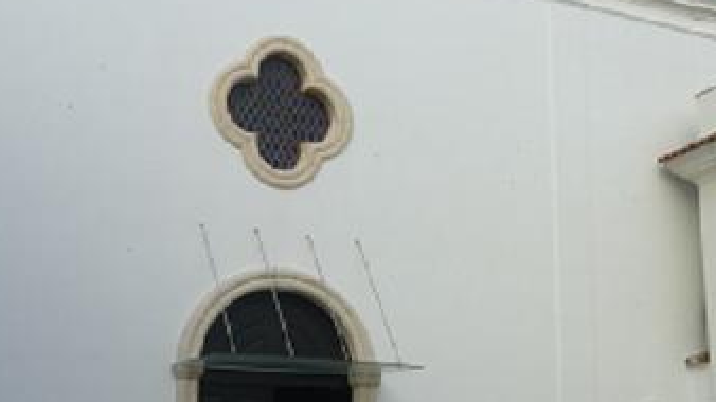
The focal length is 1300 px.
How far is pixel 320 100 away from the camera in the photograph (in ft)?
48.7

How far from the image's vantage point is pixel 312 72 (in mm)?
14688

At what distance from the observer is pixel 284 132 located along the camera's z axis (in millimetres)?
14525

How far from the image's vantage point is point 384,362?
14.2 m

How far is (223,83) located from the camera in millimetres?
14029

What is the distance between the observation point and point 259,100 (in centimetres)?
1447

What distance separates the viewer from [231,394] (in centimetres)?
1379

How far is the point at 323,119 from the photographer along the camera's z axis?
14.8m

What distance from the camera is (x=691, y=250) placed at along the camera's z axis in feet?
55.6
